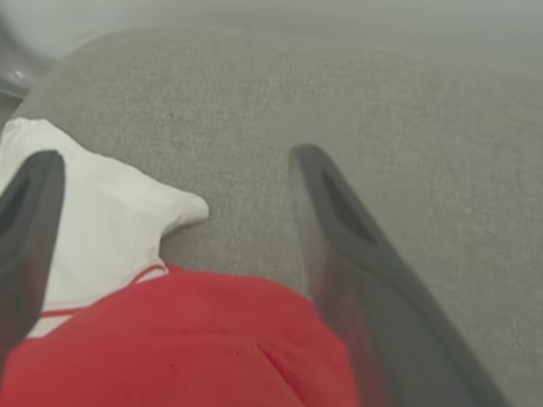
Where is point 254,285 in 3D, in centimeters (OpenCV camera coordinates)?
(-0.7, 2.9, 20.9)

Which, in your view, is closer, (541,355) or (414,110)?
(541,355)

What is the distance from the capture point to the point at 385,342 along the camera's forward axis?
2.88 inches

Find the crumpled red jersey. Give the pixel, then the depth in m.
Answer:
(171, 385), 0.167 m

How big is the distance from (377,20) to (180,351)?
0.398 metres

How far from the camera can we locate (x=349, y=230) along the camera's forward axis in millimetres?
86

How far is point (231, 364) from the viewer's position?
0.168 m

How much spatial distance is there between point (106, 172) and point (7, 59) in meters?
0.455

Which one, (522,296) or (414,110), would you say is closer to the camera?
(522,296)

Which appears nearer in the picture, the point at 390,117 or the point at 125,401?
the point at 125,401

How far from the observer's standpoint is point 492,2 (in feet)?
1.484

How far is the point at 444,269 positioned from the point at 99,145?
18.2cm

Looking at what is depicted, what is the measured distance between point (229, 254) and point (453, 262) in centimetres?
9.9

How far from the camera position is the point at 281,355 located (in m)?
0.184

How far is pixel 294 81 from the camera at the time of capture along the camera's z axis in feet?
1.077

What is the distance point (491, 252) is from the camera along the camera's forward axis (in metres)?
0.271

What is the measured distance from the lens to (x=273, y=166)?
0.956 feet

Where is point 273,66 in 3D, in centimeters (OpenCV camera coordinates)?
(0.1, -8.2, 33.5)
